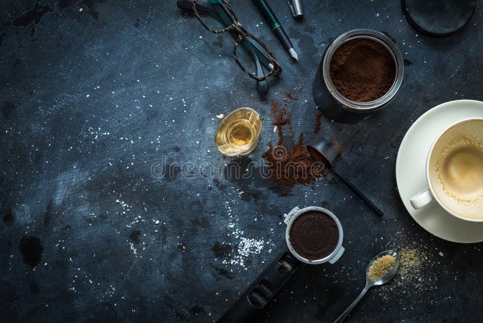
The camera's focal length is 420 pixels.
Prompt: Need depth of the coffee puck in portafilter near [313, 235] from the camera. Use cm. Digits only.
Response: 44.8

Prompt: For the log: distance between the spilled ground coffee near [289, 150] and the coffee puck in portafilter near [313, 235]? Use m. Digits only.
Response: 0.099

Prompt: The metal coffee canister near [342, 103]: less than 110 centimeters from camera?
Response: yes

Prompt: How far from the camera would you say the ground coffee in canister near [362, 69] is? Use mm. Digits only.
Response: 442

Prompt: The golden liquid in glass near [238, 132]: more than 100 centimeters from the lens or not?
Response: no

